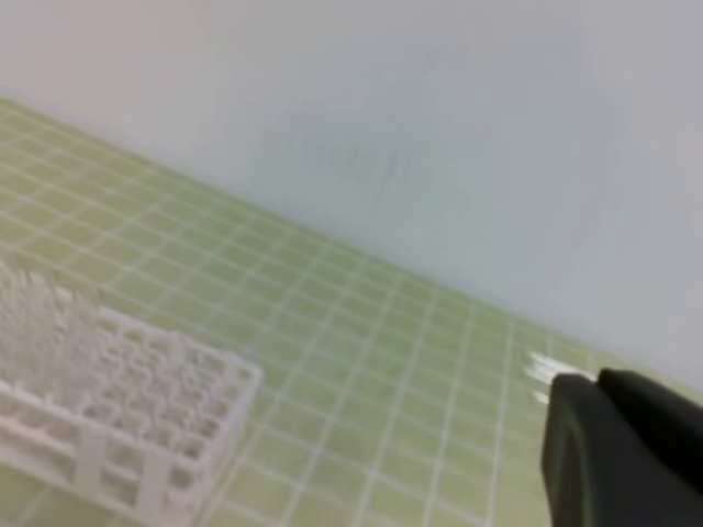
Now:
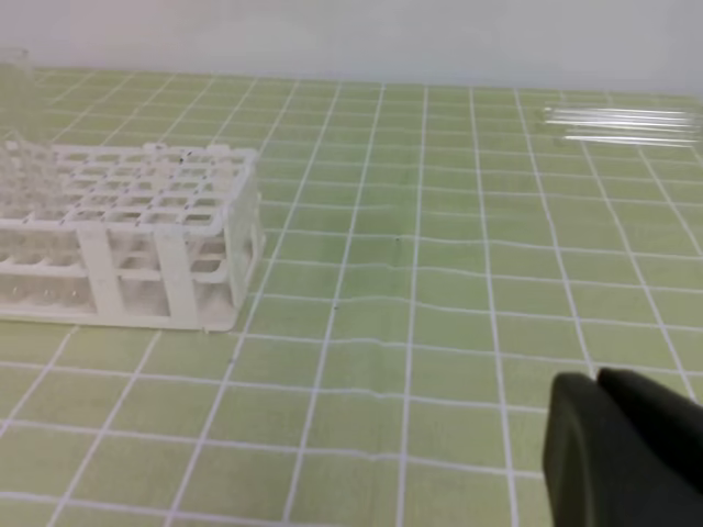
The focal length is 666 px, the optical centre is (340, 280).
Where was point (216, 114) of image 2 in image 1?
[245, 259]
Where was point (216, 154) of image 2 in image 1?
[229, 362]
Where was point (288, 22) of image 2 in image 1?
[336, 189]
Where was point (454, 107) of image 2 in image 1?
[453, 319]
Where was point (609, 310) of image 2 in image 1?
out of view
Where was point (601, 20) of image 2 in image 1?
[605, 286]
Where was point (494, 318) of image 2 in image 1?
out of view
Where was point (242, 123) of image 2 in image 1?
[264, 278]
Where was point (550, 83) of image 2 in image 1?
[545, 320]
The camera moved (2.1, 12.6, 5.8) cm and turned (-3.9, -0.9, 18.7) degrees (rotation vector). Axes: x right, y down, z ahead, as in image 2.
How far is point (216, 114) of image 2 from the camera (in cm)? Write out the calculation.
In image 1: (245, 259)
Lens distortion: small
With the camera's turn undone = (245, 259) rotated by (3.9, 0.9, -18.7) degrees = (246, 244)
Shift in y = 244 - 114 = 130 px
Pixels from centre = 244 - 280 = -36 px
Depth = (focal length * move down - pixels from centre * move ahead) / shift = (666 * 12.6 - (-36) * 5.8) / 130 = (8391.6 - (-208.8)) / 130 = 8600.4 / 130 = 66.2 cm
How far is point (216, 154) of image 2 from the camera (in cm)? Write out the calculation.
In image 1: (229, 362)
Lens distortion: small
With the camera's turn undone = (229, 362) rotated by (3.9, 0.9, -18.7) degrees = (265, 346)
Shift in y = 346 - 154 = 192 px
Pixels from centre = 346 - 280 = 66 px
Depth = (focal length * move down - pixels from centre * move ahead) / shift = (666 * 12.6 - 66 * 5.8) / 192 = (8391.6 - 382.8) / 192 = 8008.8 / 192 = 41.7 cm
